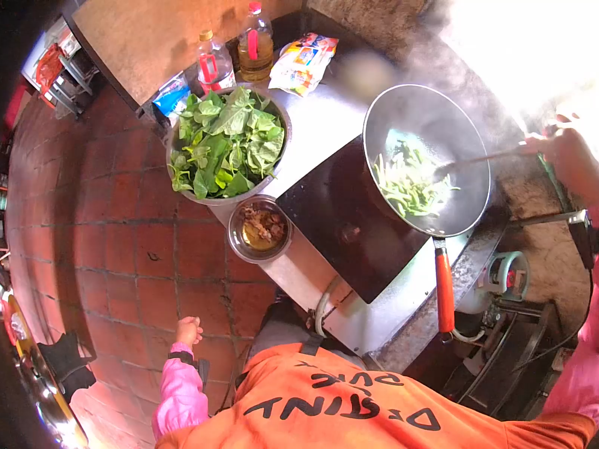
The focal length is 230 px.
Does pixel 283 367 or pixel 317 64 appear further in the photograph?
pixel 317 64

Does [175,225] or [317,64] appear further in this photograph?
[175,225]

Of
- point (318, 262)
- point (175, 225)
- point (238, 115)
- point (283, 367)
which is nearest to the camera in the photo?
point (283, 367)

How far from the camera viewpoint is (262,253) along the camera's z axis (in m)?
0.579

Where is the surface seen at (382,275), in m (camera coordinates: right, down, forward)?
(0.202, 0.128, 0.531)

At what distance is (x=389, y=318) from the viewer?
615 millimetres

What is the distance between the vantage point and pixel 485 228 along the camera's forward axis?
0.607 metres

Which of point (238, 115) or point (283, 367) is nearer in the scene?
point (283, 367)

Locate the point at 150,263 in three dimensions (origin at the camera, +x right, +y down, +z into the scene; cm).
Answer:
(-103.2, 25.7, 131.8)

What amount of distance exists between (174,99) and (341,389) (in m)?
0.819

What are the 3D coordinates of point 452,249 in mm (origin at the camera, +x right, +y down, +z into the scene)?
(541, 89, 688)

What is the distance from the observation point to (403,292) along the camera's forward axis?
0.636 m

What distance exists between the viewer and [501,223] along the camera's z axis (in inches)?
22.39

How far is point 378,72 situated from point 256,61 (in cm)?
38.1

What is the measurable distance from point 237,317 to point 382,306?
36.49 inches

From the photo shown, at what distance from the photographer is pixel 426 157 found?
1.541ft

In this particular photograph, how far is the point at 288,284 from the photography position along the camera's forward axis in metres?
0.603

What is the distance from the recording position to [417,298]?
63.0 centimetres

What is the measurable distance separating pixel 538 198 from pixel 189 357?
1.071m

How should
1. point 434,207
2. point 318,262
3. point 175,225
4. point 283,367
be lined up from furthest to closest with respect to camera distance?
point 175,225, point 318,262, point 434,207, point 283,367

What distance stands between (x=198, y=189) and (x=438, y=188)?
22.56 inches

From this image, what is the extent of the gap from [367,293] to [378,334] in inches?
7.69

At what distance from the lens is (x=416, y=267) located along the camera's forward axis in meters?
0.642
